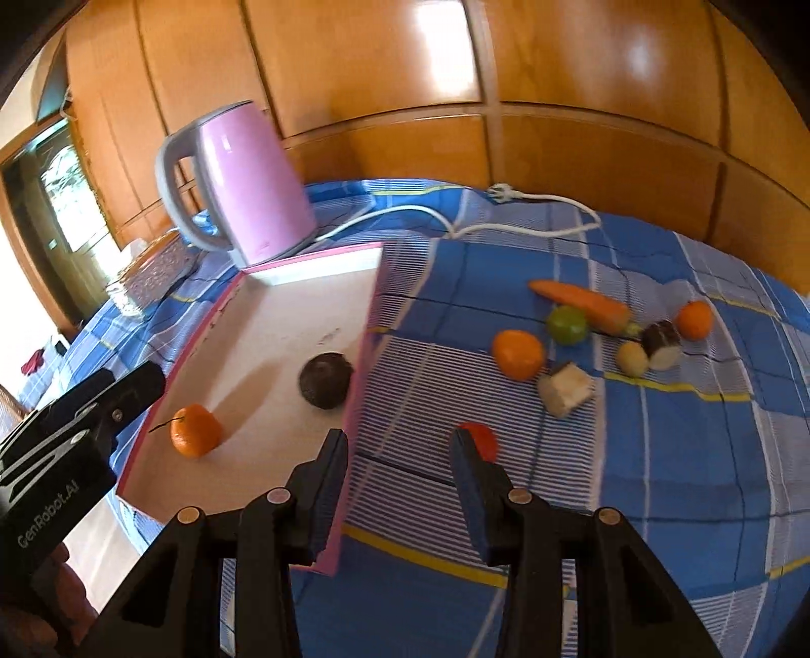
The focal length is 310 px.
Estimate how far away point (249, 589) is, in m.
0.045
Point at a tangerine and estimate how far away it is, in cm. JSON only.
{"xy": [195, 430], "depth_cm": 18.5}
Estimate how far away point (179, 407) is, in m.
0.232
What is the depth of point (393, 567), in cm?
13.7
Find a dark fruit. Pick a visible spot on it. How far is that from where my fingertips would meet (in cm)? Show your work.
Where the fingertips would meet: at (400, 439), depth: about 12.9 cm
Dark fruit: at (325, 380), depth: about 20.4 cm
Forward = object depth - fingertip depth = 20.4 - 12.9 = 7.5 cm
Right of the fingertips: about -4.9 cm
Down from the fingertips: about -1.8 cm
Straight-line distance = sqrt(forward^2 + right^2 + down^2) = sqrt(7.5^2 + (-4.9)^2 + (-1.8)^2) = 9.1 cm
